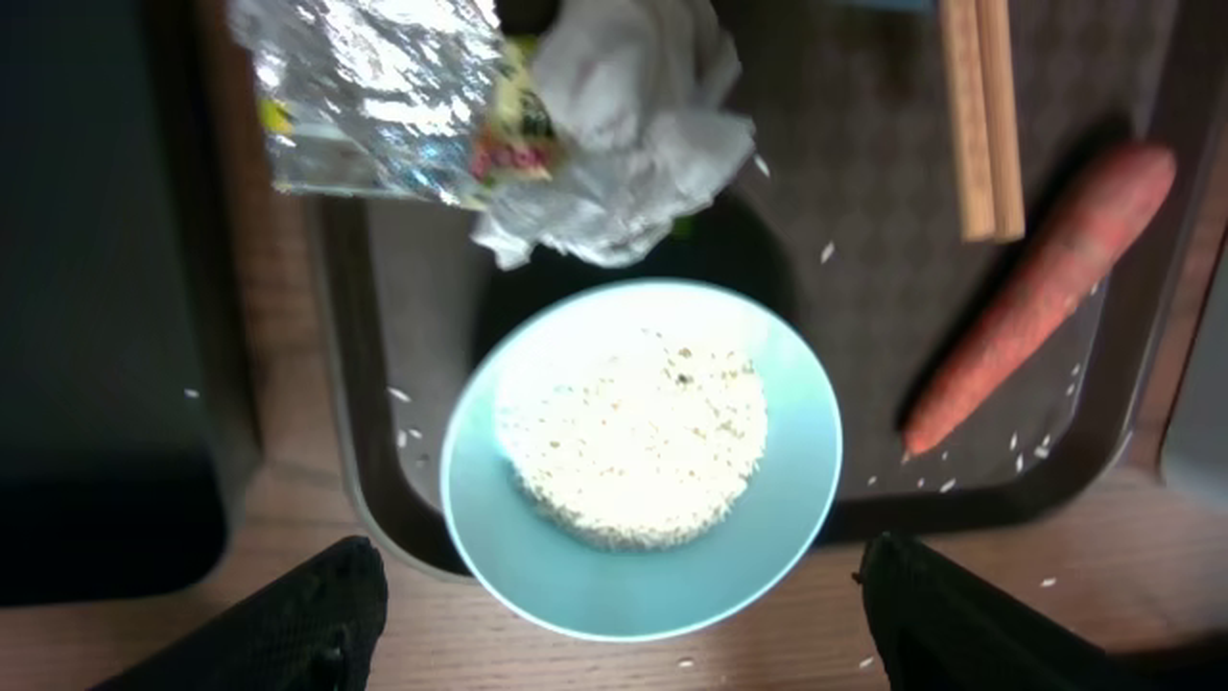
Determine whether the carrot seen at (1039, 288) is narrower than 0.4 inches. No.
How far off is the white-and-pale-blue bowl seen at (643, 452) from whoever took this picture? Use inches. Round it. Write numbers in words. Eight inches.
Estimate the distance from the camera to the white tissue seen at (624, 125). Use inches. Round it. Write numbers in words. Seven inches.
